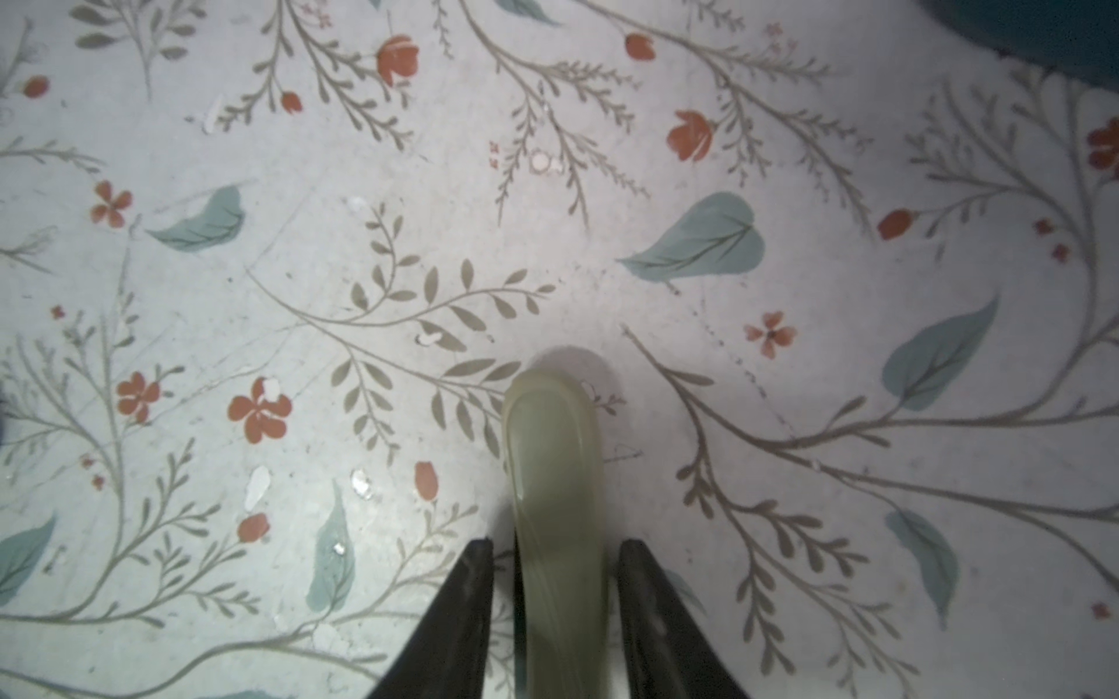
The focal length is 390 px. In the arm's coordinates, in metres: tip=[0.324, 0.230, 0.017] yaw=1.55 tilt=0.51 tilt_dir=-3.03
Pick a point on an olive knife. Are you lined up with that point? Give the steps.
Olive knife: at (554, 461)
Spot straight below the gripper: (556, 564)
Offset right in the picture ≈ 0.000 m
Offset up in the picture ≈ 0.023 m
Picture right, in the arm's axes = (cos(yaw), sin(yaw)) = (cos(1.55), sin(1.55)) = (0.021, 1.000)
Picture up, in the arm's axes = (-sin(yaw), cos(yaw)) = (-1.000, 0.021)
Move = offset right × picture right + offset up × picture up = 0.000 × (0.021, 1.000) + 0.023 × (-1.000, 0.021) = (-0.023, 0.000) m
Goal = tip + move = (0.324, 0.230) + (-0.023, 0.000) = (0.301, 0.230) m
Distance to move = √((-0.023)² + 0.000²) = 0.023 m
Lined up (within 0.02 m)? 0.023 ≥ 0.02, so no
